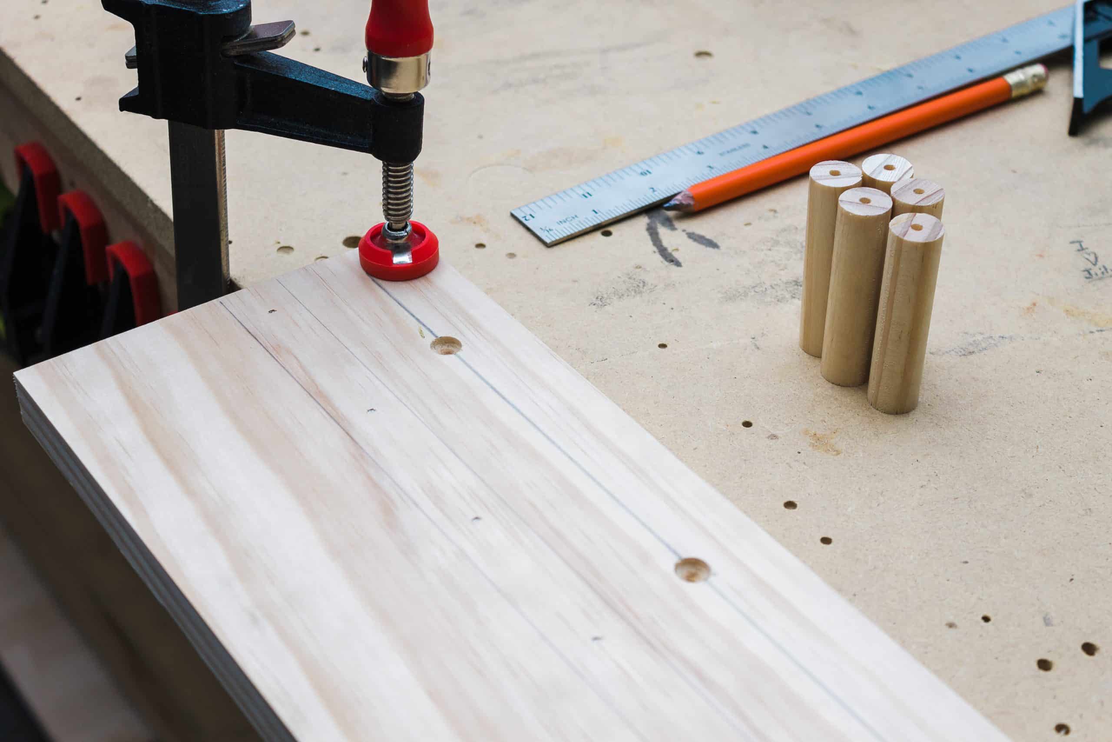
How far is the orange carpenter pencil from me, looking through this camera? Use a full sentence. Answer: The scene depth at the orange carpenter pencil is 67.2 cm.
Hey, how wide's the orange carpenter pencil? Use a full sentence. Answer: To fit around the orange carpenter pencil, the fingers should spread 0.8 cm.
What's the minimum gripper opening that fits around the wooden dowel at (904, 311)? Use a full sentence. Answer: The real-world width of the wooden dowel at (904, 311) is close to 1.6 cm.
Judging by the image, how wide do you think the bundle of dowels is? Use a full sentence. Answer: A grasp on the bundle of dowels requires a jaw opening of about 4.3 cm.
Compute the real length of the bundle of dowels. Use a full sentence. Answer: The true length of the bundle of dowels, not its pixel size, is 8.0 cm.
